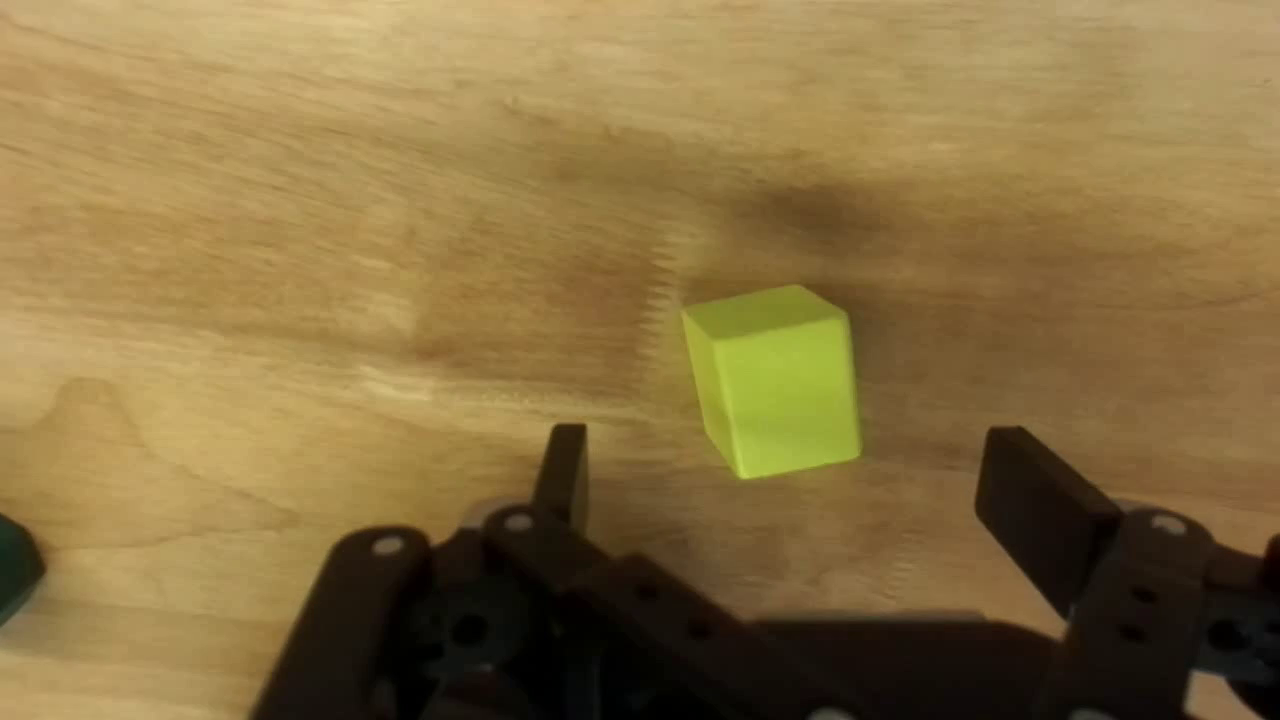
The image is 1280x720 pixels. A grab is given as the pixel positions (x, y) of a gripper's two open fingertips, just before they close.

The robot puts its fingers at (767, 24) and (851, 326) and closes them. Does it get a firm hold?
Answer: No

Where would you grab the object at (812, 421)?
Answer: [[663, 373], [872, 326]]

